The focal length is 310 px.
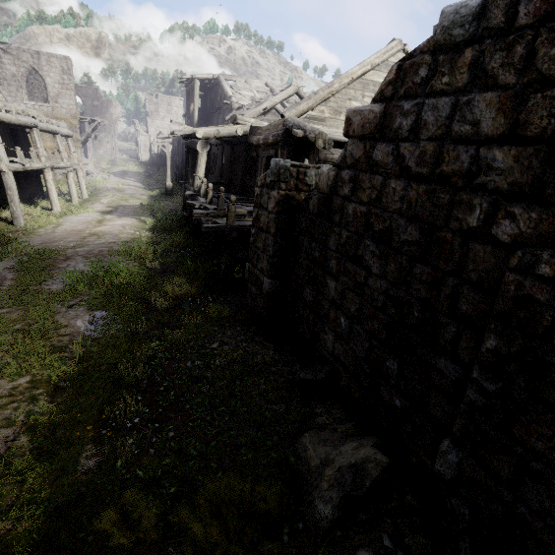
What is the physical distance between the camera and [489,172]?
2761 mm

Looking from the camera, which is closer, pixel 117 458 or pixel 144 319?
pixel 117 458

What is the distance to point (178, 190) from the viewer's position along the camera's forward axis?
3485 centimetres

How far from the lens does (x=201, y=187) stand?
13.1 meters

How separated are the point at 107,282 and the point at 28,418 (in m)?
4.62

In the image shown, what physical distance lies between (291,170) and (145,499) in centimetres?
521

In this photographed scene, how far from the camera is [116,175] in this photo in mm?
38970

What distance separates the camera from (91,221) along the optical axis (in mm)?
16065

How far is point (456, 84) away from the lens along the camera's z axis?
297cm

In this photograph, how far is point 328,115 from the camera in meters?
11.3

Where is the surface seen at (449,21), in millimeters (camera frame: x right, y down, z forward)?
(1646, -2458, 2979)

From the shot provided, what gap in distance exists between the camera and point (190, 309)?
7.62 meters

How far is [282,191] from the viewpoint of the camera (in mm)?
5842

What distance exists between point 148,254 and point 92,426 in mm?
7549

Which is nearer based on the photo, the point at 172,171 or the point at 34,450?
the point at 34,450

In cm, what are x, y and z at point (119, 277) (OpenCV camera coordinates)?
(-424, -2, 849)

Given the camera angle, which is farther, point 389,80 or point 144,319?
point 144,319

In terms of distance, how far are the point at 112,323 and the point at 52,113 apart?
111ft

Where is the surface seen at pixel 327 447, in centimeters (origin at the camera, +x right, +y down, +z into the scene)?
(64, 217, 406)

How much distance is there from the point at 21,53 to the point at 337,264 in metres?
38.2

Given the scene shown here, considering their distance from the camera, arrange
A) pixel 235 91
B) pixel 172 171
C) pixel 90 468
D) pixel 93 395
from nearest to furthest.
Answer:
pixel 90 468 < pixel 93 395 < pixel 235 91 < pixel 172 171

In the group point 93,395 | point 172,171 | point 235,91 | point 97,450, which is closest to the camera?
point 97,450

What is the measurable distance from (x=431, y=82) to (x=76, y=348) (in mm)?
6563
